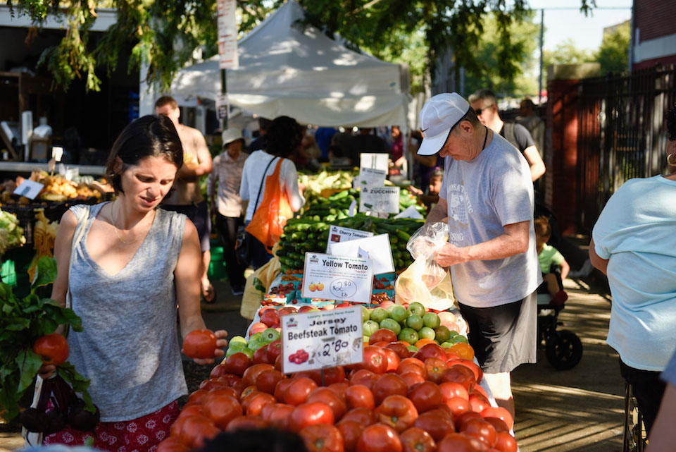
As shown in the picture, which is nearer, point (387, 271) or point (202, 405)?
point (202, 405)

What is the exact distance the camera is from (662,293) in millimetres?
2432

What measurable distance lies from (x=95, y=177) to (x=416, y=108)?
709cm

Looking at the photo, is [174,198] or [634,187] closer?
[634,187]

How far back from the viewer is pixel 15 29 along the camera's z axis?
15297mm

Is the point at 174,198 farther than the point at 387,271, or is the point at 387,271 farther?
the point at 174,198

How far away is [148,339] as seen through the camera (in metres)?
2.39

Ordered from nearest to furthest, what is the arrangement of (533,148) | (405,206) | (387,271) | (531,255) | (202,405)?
(202,405) → (531,255) → (387,271) → (533,148) → (405,206)

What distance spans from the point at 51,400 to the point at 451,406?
4.35 ft

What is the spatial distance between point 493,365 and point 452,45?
26.3ft

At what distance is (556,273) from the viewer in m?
5.54

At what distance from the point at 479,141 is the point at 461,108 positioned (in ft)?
0.61

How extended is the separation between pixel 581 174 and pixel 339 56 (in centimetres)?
433

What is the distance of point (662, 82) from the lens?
7656 mm

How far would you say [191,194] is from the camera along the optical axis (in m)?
6.29

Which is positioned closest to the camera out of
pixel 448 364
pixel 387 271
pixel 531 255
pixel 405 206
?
pixel 448 364

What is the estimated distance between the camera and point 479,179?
10.3 feet

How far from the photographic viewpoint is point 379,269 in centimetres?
387

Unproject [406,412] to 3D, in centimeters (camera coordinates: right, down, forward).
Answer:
(20, 55, 194)

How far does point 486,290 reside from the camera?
3.25 meters

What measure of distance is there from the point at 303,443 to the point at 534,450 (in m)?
3.48

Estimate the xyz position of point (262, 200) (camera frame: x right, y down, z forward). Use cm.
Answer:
(-67, -23, 583)

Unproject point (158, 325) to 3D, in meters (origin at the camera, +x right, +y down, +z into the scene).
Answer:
(-0.66, 0.37, 2.42)
